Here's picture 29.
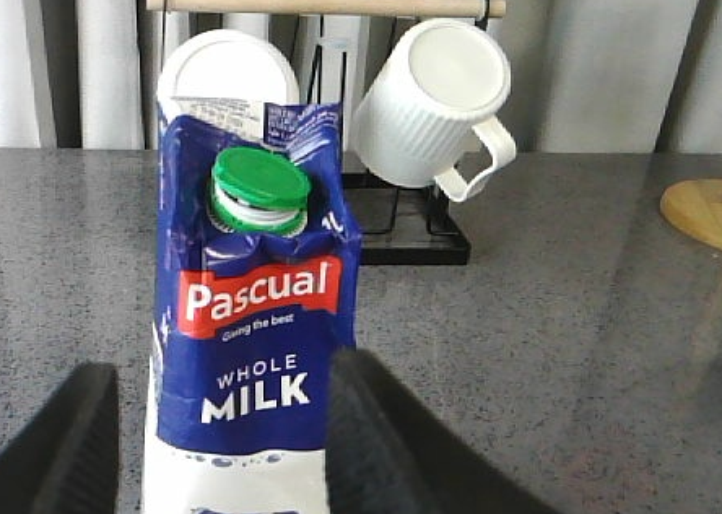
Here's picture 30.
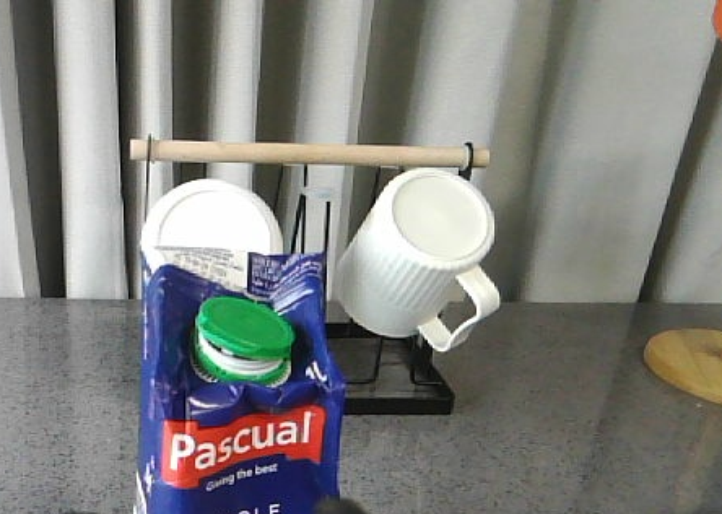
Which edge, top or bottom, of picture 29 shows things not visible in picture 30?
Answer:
bottom
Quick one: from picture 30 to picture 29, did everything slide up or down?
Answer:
up
